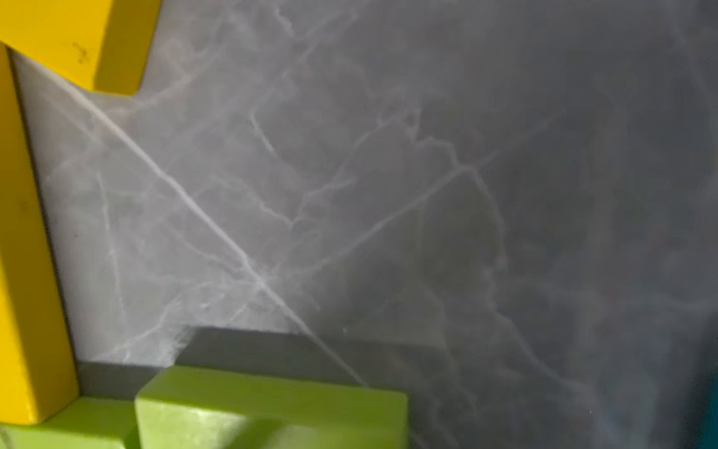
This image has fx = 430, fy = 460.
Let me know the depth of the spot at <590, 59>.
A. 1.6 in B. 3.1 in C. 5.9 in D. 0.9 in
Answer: B
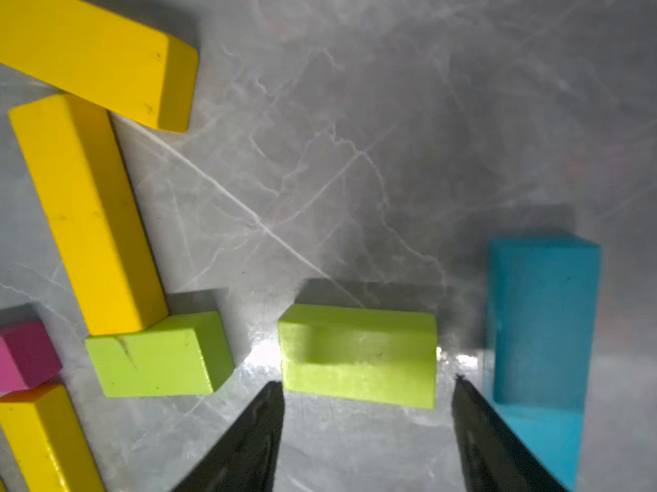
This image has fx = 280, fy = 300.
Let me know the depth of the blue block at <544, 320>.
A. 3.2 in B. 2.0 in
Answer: A
